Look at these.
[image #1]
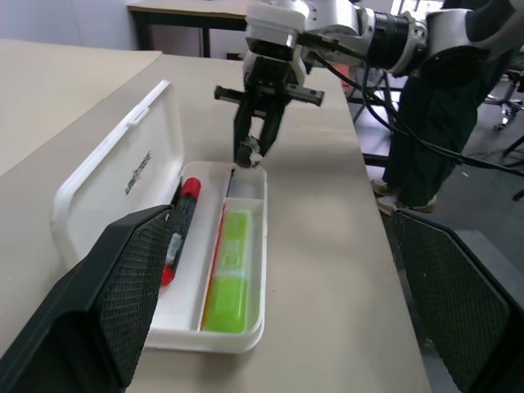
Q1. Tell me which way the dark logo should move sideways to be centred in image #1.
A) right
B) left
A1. A

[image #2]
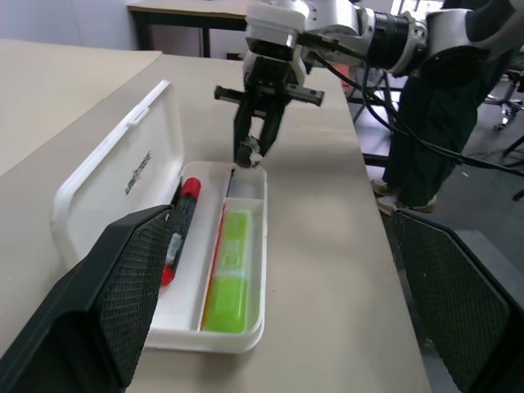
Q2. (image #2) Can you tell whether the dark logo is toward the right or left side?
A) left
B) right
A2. A

